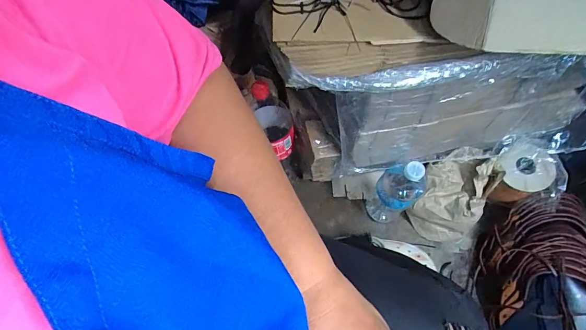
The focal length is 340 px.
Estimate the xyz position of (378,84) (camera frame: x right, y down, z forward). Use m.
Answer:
(0.106, -0.099, 0.413)

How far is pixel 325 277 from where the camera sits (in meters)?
0.24

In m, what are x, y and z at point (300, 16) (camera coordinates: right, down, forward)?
(0.009, -0.184, 0.418)

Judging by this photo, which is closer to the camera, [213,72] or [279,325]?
[279,325]

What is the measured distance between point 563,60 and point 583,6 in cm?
11.0

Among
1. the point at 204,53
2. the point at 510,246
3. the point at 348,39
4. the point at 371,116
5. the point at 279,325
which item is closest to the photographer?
the point at 279,325

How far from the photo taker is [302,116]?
67.0cm

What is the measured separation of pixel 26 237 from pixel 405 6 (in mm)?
451

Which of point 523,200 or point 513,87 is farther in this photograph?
point 523,200

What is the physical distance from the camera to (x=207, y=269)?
0.537ft

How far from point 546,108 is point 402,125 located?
257 millimetres

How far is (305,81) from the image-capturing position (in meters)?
0.42

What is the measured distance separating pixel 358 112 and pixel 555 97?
1.124ft

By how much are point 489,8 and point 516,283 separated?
1.742ft

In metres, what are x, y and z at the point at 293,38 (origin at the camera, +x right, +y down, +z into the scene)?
(0.001, -0.150, 0.399)

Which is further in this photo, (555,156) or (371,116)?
(555,156)

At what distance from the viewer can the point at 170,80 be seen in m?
0.24

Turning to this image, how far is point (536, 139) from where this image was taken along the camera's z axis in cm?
60.7

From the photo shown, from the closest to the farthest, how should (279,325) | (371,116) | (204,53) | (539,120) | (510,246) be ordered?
(279,325)
(204,53)
(371,116)
(539,120)
(510,246)

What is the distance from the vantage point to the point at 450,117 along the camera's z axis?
53.2 centimetres

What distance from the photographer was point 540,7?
0.34 m

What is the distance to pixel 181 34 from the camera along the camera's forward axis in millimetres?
245

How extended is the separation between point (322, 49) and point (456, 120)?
0.28 meters
